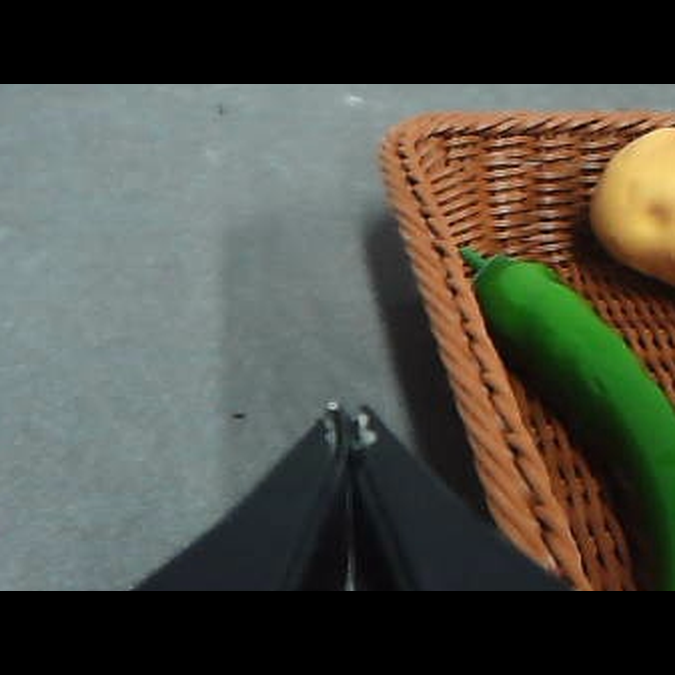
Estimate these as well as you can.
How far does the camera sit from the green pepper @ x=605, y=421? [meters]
0.266 m
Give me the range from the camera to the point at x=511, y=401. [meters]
0.228 m
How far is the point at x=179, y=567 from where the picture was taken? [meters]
0.088 m
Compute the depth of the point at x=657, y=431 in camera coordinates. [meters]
0.255 m
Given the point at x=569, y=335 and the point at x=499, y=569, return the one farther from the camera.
The point at x=569, y=335
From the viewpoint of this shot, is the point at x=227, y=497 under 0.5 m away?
Yes
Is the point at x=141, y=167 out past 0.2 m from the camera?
Yes
